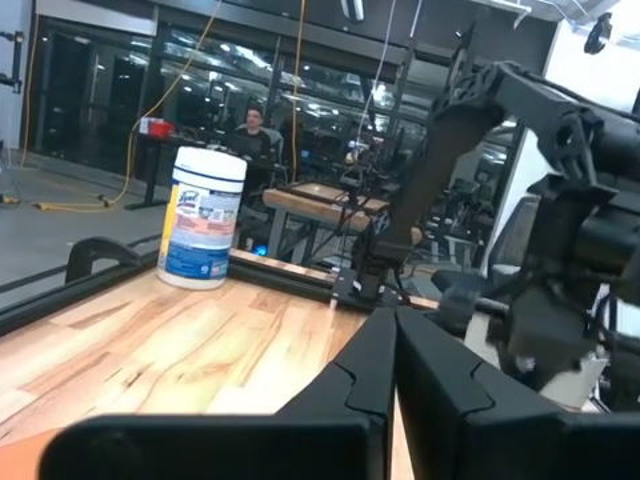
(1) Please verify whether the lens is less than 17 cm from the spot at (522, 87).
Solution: no
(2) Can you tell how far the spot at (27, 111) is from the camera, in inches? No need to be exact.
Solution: Somewhere near 200 in.
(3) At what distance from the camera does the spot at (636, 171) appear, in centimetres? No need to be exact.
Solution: It's roughly 34 cm from the lens.
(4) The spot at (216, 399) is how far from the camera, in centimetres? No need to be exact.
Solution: Roughly 44 cm from the viewpoint.
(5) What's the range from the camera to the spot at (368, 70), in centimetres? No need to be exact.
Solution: The camera is 479 cm from the spot at (368, 70).
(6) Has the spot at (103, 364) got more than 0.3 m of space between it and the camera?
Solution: yes
